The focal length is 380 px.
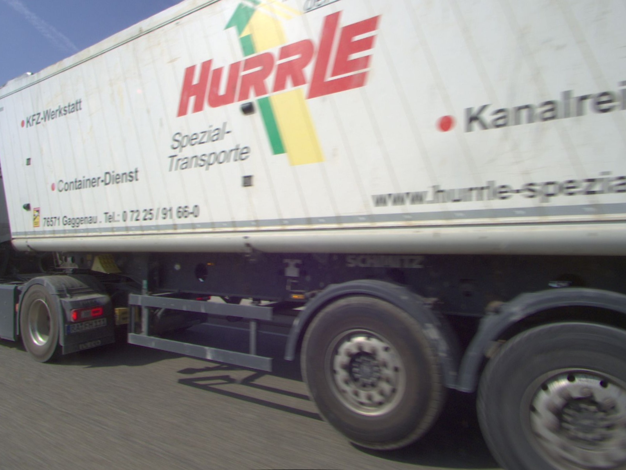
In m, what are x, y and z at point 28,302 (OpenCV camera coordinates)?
(-3.84, 0.88, 5.00)

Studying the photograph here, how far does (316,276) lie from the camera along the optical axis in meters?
3.26

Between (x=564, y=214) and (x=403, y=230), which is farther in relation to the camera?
(x=403, y=230)

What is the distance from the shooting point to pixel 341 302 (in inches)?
129

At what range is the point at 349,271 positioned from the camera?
10.5ft

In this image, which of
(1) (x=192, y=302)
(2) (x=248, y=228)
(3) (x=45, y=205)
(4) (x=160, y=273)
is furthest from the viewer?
(3) (x=45, y=205)

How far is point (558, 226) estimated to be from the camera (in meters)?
2.51

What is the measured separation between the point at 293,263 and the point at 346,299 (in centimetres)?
56

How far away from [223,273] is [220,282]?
9cm

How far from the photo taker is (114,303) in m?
4.35

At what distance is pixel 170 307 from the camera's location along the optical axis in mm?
4910

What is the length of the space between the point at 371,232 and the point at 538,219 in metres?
1.23

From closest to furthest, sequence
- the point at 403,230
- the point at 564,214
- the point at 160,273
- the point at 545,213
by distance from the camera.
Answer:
the point at 545,213
the point at 564,214
the point at 403,230
the point at 160,273

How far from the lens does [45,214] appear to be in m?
4.87

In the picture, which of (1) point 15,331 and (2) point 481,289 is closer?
(2) point 481,289

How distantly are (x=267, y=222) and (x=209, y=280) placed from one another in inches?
53.3

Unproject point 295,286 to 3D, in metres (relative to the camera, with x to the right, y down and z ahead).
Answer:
(-0.17, 0.46, 3.59)

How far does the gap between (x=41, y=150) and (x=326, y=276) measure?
4.33 metres

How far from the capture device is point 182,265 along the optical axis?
4432 mm

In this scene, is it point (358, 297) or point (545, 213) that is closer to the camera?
point (545, 213)

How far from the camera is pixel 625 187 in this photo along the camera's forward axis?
2.37 metres

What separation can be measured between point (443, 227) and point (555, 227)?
672mm

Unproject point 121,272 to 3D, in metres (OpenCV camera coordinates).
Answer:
(-2.81, 0.53, 5.48)
